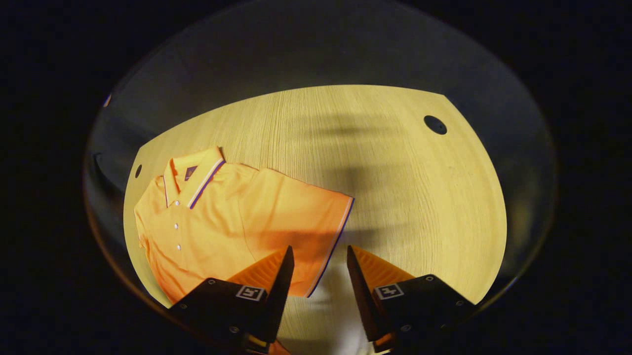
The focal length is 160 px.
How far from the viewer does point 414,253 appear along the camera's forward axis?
0.14m

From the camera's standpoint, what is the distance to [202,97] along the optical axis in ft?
0.78

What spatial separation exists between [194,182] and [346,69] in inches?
14.19

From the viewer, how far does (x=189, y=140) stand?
0.834 ft

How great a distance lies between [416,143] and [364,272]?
212 millimetres

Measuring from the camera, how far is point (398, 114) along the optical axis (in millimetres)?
228

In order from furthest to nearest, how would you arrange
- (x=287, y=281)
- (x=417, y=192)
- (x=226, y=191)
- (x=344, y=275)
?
(x=226, y=191)
(x=417, y=192)
(x=344, y=275)
(x=287, y=281)

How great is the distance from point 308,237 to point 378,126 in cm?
20.4

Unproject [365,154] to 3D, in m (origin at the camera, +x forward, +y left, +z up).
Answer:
(0.199, -0.063, 0.041)

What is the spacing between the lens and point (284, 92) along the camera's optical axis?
278 millimetres

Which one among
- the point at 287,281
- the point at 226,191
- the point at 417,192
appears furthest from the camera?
the point at 226,191

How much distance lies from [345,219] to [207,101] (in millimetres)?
398

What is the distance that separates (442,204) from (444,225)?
0.03 m

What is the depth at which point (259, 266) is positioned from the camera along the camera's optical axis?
0.339 ft

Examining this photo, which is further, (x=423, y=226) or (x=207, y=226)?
(x=207, y=226)

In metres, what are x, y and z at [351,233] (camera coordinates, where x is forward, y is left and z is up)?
(0.161, -0.037, -0.064)

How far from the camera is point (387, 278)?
0.08 m

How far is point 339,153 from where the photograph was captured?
0.667ft

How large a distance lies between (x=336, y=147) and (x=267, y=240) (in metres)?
0.16

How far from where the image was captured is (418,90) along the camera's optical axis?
0.26m

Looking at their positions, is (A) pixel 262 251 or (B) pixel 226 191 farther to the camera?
(B) pixel 226 191

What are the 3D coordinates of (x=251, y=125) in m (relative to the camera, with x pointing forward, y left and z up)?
(0.243, 0.113, 0.110)

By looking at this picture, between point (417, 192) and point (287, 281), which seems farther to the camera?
point (417, 192)
